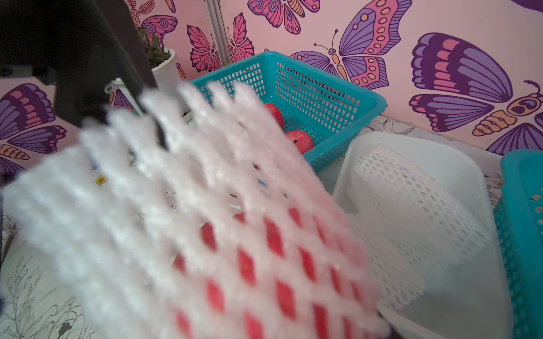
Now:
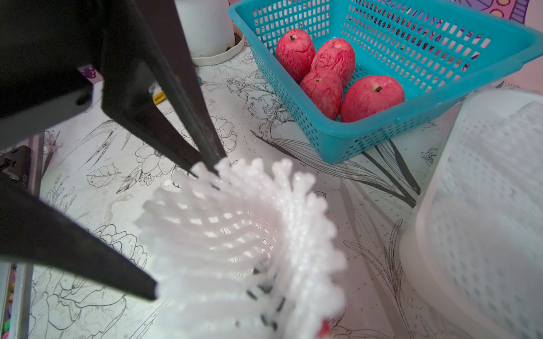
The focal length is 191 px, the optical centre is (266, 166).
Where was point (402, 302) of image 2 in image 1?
hidden
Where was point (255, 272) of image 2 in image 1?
moved
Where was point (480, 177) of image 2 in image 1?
[361, 195]
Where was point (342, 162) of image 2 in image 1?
hidden
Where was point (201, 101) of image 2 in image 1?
moved
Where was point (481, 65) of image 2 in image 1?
[359, 116]
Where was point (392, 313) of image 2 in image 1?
hidden
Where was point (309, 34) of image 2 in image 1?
hidden
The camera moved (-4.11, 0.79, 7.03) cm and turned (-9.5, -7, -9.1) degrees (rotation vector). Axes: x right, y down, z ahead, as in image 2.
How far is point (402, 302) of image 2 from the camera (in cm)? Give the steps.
Match in image 1: hidden, so can't triangulate
Depth ≈ 17.8 cm
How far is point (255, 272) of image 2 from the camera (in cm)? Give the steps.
Match in image 1: it moved, so can't triangulate
Depth ≈ 5.5 cm
